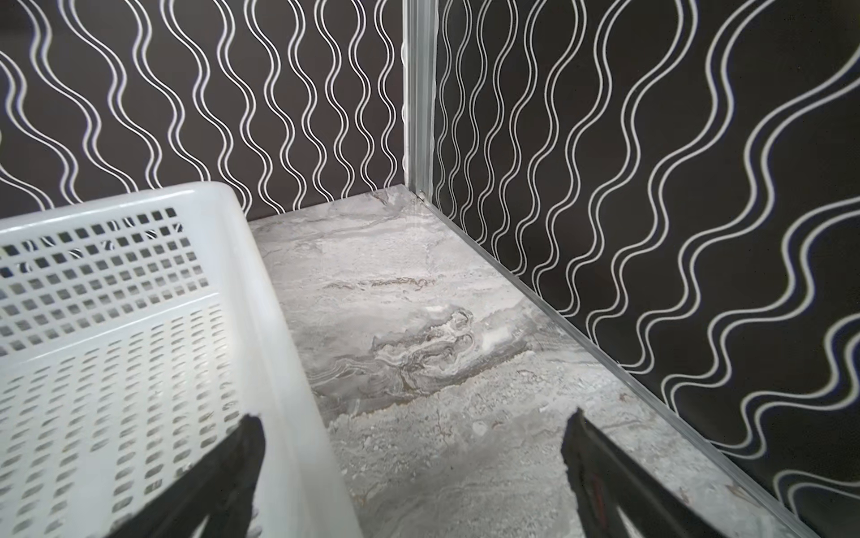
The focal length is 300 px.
1. Tell me the along-axis distance from the gripper's tips to the white perforated basket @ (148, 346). Answer in mm.
148
2. To get my fingers lined up with the white perforated basket, which way and how far do I move sideways in mm? Positive means left.
236
